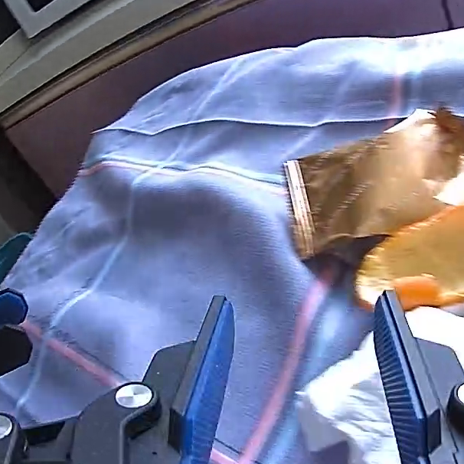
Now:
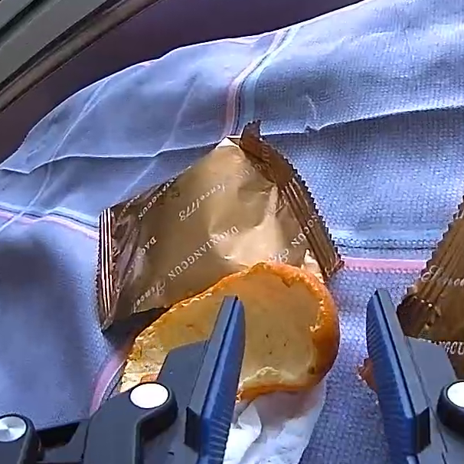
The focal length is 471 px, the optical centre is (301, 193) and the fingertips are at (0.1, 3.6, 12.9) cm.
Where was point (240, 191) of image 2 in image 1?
[438, 151]
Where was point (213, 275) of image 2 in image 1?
[430, 208]
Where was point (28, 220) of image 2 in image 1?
[173, 173]
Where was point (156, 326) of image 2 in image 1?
[383, 247]
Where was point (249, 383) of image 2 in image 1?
out of view
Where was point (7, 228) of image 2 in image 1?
[147, 178]
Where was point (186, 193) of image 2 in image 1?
[397, 148]
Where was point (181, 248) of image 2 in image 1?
[398, 188]
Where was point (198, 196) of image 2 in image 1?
[408, 151]
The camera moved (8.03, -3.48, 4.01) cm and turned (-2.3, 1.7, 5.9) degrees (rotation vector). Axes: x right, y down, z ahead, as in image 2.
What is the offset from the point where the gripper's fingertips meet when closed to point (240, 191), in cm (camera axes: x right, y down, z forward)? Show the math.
Same point in image 1: (438, 151)
Lens distortion: small
Without the rotation = (438, 151) rotated by (2.3, -1.7, -5.9) degrees = (418, 119)
Shift in x = 418 - 240 = 178 px
Pixels from centre = 418 - 301 = 117 px
Depth = (focal length * move right - pixels from centre * move ahead) / shift = (471 * 8.03 - 117 * 4.01) / 178 = (3782.13 - 469.17) / 178 = 3312.96 / 178 = 18.6 cm
Right of the camera = (x - centre x) * depth / focal length = (240 - 301) * 18.6 / 471 = -2.4 cm
Down from the camera = (y - centre y) * depth / focal length = (191 - 193) * 18.6 / 471 = -0.1 cm
From the fingertips = (right, down, depth) - fingertips = (-2.4, -0.1, 18.6) - (0.1, 3.6, 12.9) = (-2.5, -3.7, 5.7) cm
Would closing now pinch that exact spot? no
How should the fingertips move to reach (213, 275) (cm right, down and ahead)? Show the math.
Same point in image 1: (430, 208)
Lens distortion: small
Without the rotation = (430, 208) rotated by (2.3, -1.7, -5.9) degrees = (415, 177)
Shift in x = 415 - 213 = 202 px
Pixels from centre = 415 - 301 = 114 px
Depth = (focal length * move right - pixels from centre * move ahead) / shift = (471 * 8.03 - 114 * 4.01) / 202 = (3782.13 - 457.14) / 202 = 3324.99 / 202 = 16.5 cm
Right of the camera = (x - centre x) * depth / focal length = (213 - 301) * 16.5 / 471 = -3.1 cm
Down from the camera = (y - centre y) * depth / focal length = (275 - 193) * 16.5 / 471 = 2.9 cm
From the fingertips = (right, down, depth) - fingertips = (-3.1, 2.9, 16.5) - (0.1, 3.6, 12.9) = (-3.2, -0.7, 3.6) cm
Would closing now pinch that exact spot? no
